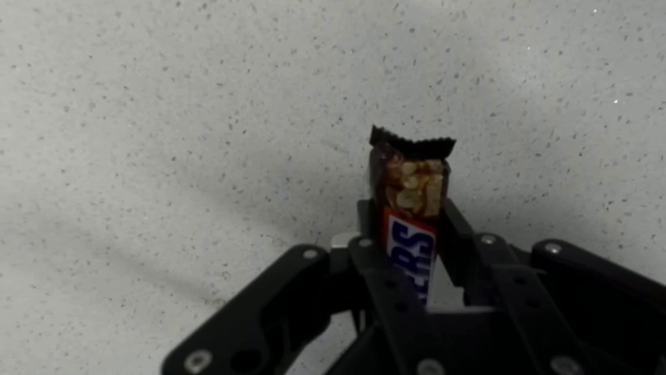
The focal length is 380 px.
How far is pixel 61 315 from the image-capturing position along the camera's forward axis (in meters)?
0.26

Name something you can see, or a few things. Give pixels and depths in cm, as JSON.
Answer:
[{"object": "bar", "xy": [413, 189], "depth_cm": 14.5}]

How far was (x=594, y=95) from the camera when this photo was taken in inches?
8.33

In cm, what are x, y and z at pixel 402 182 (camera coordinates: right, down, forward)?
(2.5, 0.0, 14.5)

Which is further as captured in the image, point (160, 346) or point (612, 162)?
point (160, 346)

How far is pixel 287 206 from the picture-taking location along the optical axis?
9.22 inches

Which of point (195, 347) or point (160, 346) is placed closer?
point (195, 347)

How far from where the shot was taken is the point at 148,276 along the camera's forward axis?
25.0 cm

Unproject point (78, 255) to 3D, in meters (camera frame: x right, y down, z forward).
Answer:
(-0.167, 0.047, 0.246)

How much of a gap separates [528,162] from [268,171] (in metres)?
0.15

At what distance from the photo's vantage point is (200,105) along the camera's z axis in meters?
0.22

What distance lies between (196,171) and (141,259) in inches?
2.86

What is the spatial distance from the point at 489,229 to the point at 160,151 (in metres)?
0.21

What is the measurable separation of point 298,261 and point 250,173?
0.400 ft

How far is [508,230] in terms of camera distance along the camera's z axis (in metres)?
0.24

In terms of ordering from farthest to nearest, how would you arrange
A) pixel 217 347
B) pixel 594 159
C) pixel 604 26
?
pixel 594 159
pixel 604 26
pixel 217 347

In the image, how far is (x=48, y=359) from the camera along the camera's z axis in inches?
10.68

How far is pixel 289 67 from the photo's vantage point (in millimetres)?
210
